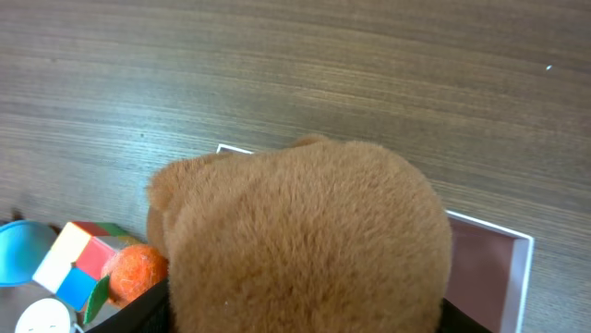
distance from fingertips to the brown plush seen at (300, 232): 3.8 cm
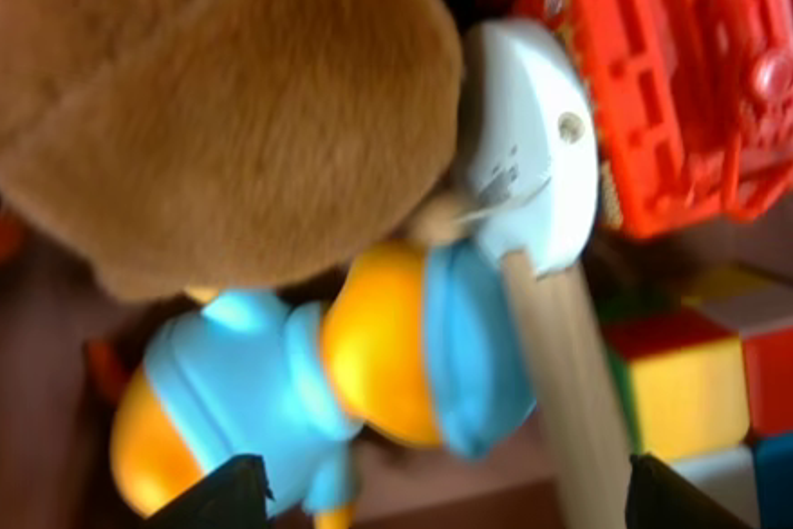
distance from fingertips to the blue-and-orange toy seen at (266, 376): 5.2 cm
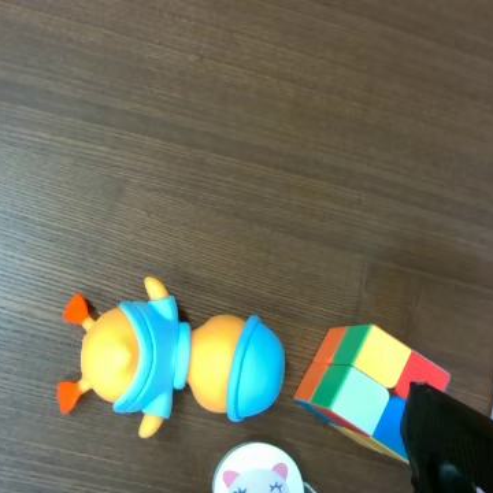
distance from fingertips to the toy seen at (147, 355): 11.9 cm
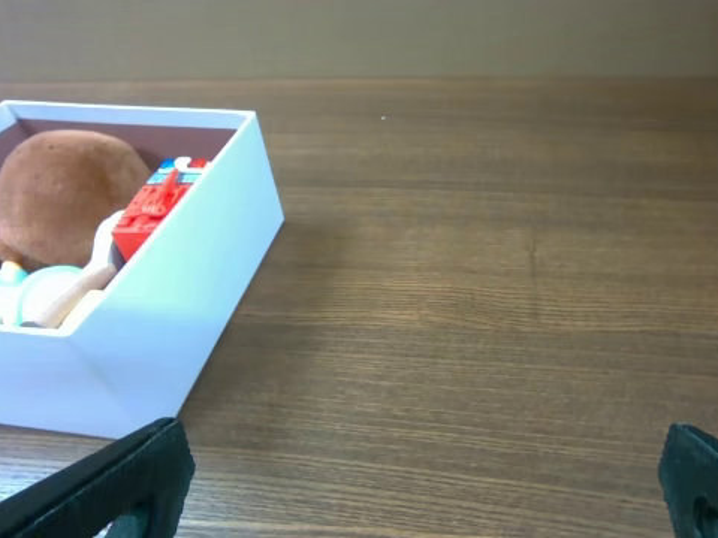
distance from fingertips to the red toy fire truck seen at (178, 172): 27.8 cm
